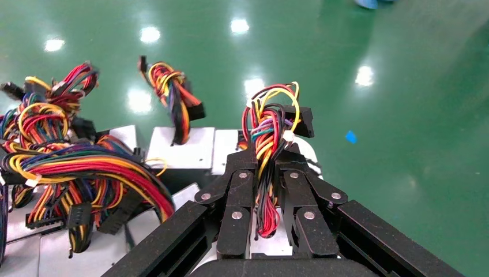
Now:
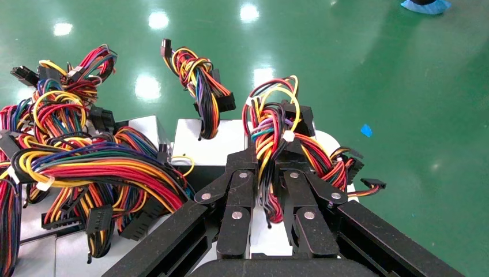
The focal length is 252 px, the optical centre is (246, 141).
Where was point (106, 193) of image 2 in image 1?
[85, 192]
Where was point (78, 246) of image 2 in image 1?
[60, 242]
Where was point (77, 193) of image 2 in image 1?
[59, 191]
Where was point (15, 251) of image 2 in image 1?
[1, 250]
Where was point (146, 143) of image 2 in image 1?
[124, 149]
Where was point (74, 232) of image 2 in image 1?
[57, 231]
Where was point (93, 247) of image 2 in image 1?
[74, 242]
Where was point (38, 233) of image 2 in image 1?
[23, 234]
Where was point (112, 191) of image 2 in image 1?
[90, 190]
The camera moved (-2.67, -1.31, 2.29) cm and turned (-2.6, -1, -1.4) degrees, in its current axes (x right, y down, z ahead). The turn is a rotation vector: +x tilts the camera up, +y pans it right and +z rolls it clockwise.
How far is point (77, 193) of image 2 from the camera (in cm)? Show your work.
In image 1: (59, 191)
Lens distortion: small
Without the rotation = (59, 191) rotated by (2.6, 1, 1.4) degrees = (66, 174)
Shift in y = 174 - 193 = -19 px
Pixels from centre = 174 - 141 = 33 px
Depth = (focal length · move down - pixels from centre · move ahead) / shift = (252 · (-1.31) - 33 · 2.29) / (-19) = (-330.12 - 75.57) / (-19) = -405.69 / (-19) = 21.4 cm
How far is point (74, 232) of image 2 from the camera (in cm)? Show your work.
In image 1: (57, 231)
Lens distortion: small
Without the rotation = (57, 231) rotated by (2.6, 1, 1.4) degrees = (64, 213)
Shift in y = 213 - 232 = -19 px
Pixels from centre = 213 - 141 = 72 px
Depth = (focal length · move down - pixels from centre · move ahead) / shift = (252 · (-1.31) - 72 · 2.29) / (-19) = (-330.12 - 164.88) / (-19) = -495 / (-19) = 26.1 cm
